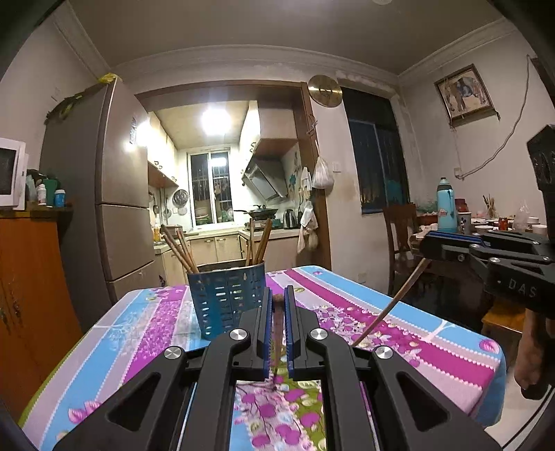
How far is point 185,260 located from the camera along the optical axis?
1.159 ft

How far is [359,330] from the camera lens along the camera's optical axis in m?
0.353

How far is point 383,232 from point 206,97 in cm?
203.2

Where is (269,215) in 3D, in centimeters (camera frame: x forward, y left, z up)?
(247.2, 8.2, 24.5)

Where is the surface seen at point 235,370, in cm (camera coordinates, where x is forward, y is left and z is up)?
(6.6, 1.5, -4.9)

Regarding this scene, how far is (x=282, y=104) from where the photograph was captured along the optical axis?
1.796 m

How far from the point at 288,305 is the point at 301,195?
1.958 m

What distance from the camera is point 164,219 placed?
10.578 feet

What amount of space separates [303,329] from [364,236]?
1860 mm

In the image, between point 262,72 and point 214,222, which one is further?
point 214,222

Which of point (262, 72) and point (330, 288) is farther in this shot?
point (262, 72)

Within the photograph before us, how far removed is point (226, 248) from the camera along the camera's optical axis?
3.172 meters

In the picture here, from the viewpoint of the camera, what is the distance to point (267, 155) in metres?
2.330

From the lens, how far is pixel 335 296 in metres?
0.530

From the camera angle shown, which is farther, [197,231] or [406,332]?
[197,231]

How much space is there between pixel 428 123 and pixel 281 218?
82.84 inches

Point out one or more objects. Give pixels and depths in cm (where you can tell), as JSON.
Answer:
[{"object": "cluttered side table", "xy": [486, 226]}, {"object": "blue perforated utensil holder", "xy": [227, 298], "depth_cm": 36.9}, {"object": "chair", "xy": [399, 236], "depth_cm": 182.3}, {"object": "wooden chopstick", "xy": [277, 333]}]

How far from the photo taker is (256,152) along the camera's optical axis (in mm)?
2159
